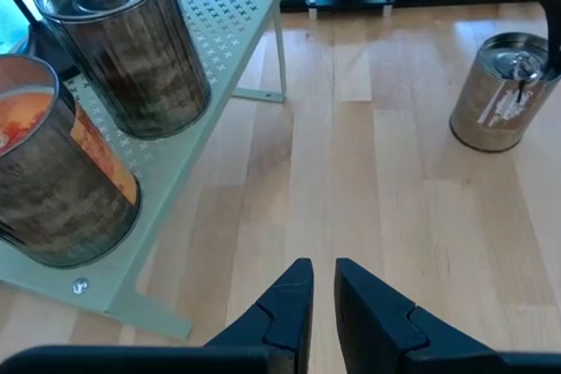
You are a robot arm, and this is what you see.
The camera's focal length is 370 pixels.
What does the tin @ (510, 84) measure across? That'd be about 7 centimeters.
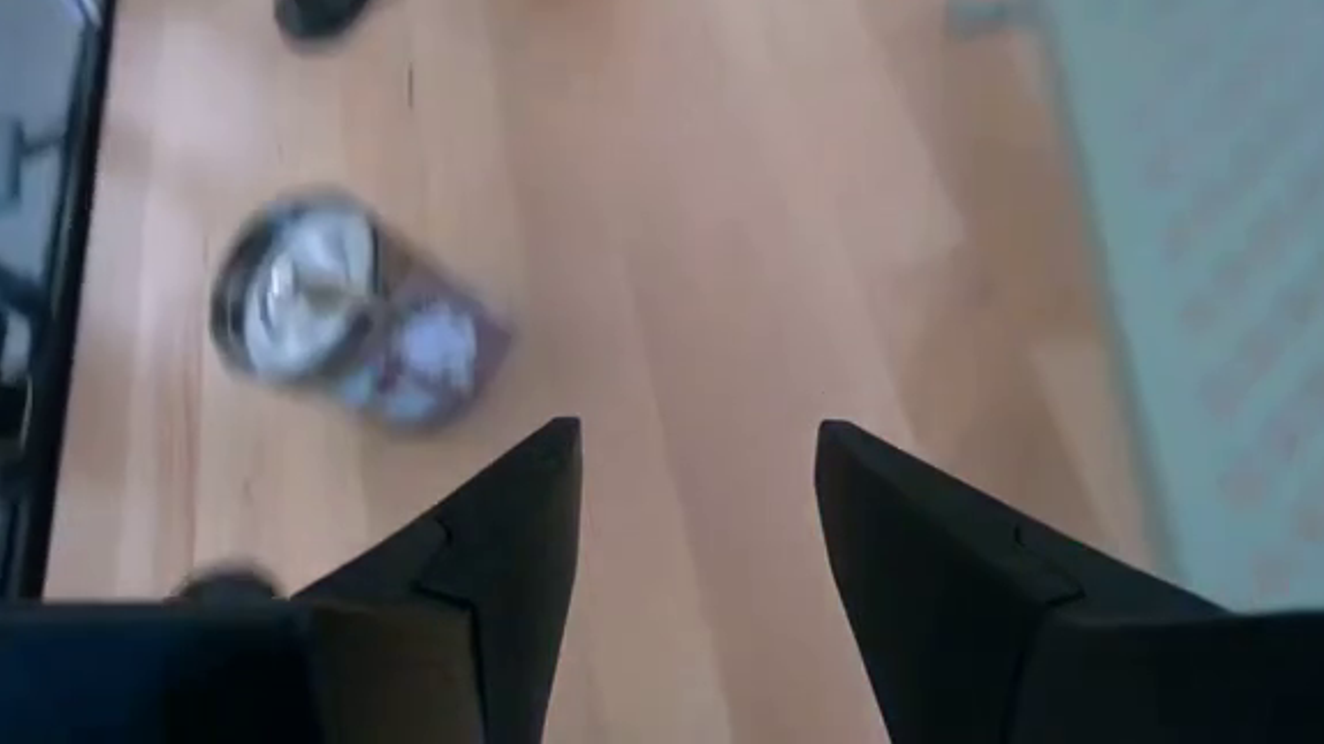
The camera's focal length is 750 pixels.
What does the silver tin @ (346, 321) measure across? That'd be about 6 centimeters.
